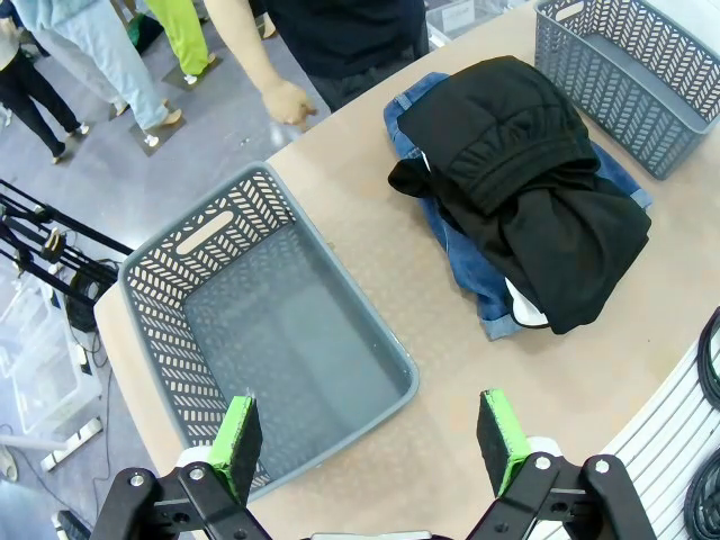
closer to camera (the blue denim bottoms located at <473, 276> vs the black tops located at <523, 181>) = black tops
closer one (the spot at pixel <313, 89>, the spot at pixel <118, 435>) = spot at pixel <118, 435>
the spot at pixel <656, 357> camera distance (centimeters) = 38.8
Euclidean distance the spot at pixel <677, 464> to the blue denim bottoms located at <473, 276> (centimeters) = 47.4
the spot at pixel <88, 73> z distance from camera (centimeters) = 183.4
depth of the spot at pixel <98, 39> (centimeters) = 128.6
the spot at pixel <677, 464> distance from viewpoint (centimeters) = 44.0
